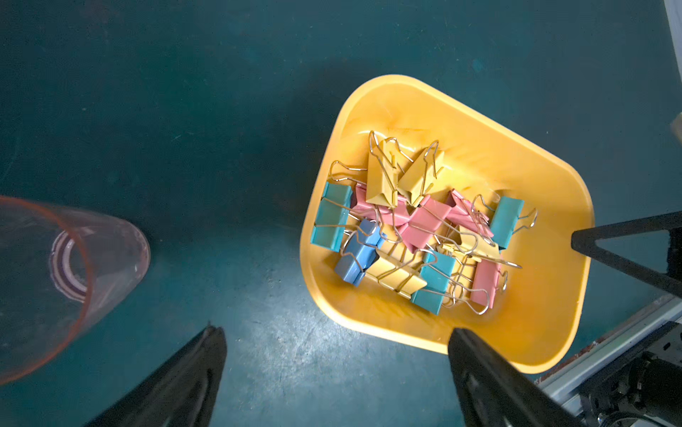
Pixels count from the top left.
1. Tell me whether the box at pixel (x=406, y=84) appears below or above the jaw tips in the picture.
Above.
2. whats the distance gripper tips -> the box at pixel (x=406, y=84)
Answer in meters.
0.154 m.
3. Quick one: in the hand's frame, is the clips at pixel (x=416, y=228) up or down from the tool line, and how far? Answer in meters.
Down 0.028 m.
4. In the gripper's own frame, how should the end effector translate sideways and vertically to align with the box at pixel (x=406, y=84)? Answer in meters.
Right 0.048 m and up 0.083 m.
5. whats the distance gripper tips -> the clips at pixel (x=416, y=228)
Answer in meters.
0.146 m.
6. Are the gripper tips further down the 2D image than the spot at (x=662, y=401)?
No.
